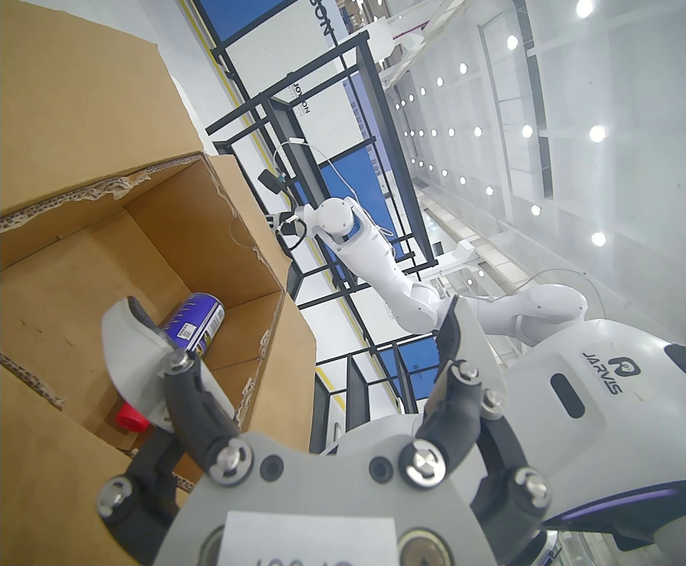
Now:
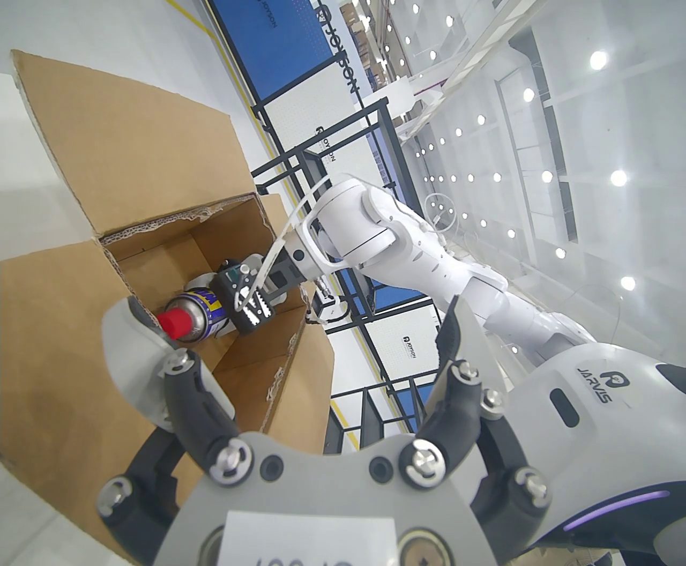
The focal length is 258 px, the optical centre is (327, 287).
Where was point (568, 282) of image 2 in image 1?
[541, 240]
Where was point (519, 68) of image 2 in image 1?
[503, 13]
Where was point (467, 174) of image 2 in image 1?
[447, 128]
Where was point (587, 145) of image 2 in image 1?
[569, 99]
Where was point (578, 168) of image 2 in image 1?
[558, 122]
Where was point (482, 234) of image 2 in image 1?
[461, 192]
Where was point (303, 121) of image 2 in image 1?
[271, 66]
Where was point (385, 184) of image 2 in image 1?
[364, 140]
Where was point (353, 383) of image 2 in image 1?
[338, 349]
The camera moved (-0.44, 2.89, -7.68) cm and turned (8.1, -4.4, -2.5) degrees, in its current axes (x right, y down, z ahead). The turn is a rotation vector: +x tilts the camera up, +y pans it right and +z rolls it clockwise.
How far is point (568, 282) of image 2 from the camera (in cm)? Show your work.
Same point in image 1: (541, 240)
Lens distortion: too large to triangulate
Depth ≈ 438.6 cm
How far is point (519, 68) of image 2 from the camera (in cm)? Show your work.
Same point in image 1: (503, 13)
Lens distortion: too large to triangulate
Depth ≈ 362.3 cm
